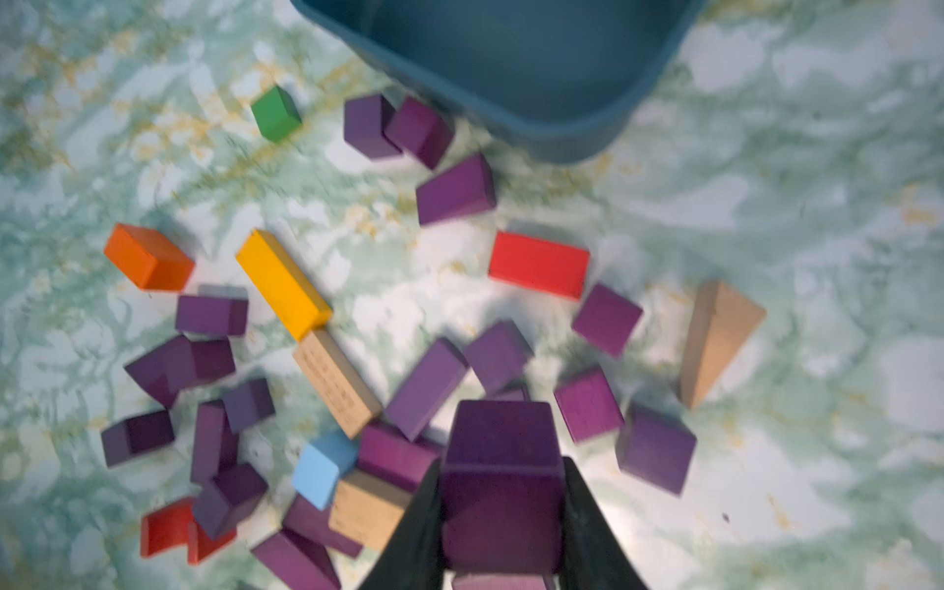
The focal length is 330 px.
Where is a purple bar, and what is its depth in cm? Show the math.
Location: (440, 369)
Opposite edges: (397, 426), (456, 349)
Span in the image = √((456 − 397)² + (426 − 349)²) = 97 px
Physical span ≈ 6.3 cm
Distance from the camera = focal length × physical span ÷ span in the image = 330 × 6.3 ÷ 97 = 21.4 cm
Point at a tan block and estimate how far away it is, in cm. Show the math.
Location: (345, 394)
Opposite edges: (303, 338), (366, 423)
Span in the image = √((366 − 303)² + (423 − 338)²) = 106 px
Physical span ≈ 7.4 cm
Distance from the camera = focal length × physical span ÷ span in the image = 330 × 7.4 ÷ 106 = 23.0 cm
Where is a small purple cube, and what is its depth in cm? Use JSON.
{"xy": [418, 130], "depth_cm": 21.4}
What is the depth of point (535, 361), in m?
0.214
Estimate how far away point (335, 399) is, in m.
0.228
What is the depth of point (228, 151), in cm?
28.5
